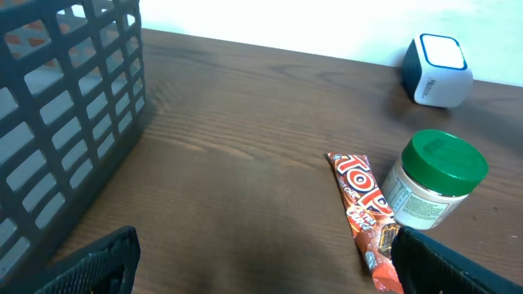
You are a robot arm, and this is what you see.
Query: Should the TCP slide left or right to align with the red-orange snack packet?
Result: right
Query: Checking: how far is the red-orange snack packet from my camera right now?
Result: around 0.25 m
